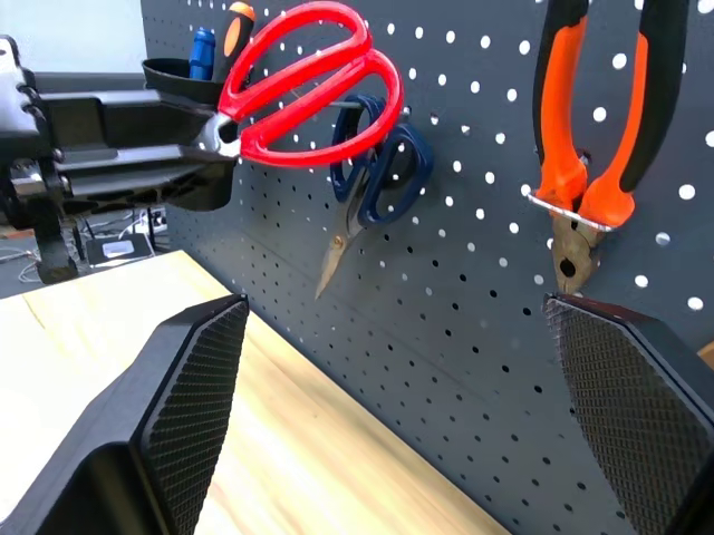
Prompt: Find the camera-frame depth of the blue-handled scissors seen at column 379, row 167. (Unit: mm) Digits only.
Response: 270

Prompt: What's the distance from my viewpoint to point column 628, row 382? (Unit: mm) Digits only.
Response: 75

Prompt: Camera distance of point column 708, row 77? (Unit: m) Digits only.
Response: 0.165

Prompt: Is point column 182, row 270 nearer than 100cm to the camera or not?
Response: yes

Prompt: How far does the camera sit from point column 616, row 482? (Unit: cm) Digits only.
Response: 7.9

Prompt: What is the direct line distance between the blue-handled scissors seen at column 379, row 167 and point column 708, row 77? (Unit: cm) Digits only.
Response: 15.9

